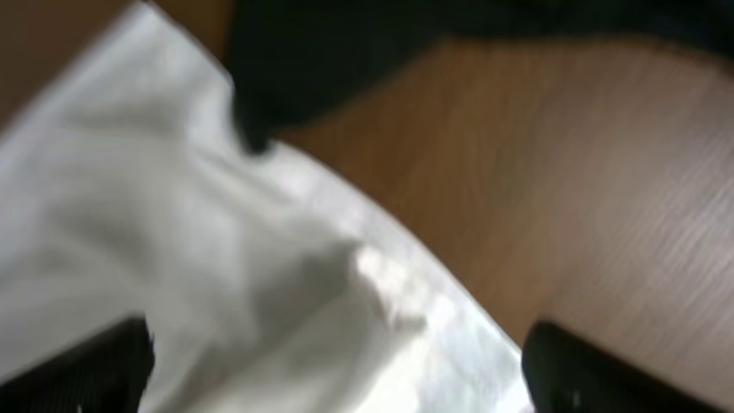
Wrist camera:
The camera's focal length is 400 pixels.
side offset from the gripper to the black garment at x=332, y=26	3mm left.
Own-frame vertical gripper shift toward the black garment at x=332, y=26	Up.
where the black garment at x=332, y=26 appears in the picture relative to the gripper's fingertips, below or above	Above.
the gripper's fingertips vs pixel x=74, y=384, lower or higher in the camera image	Higher.
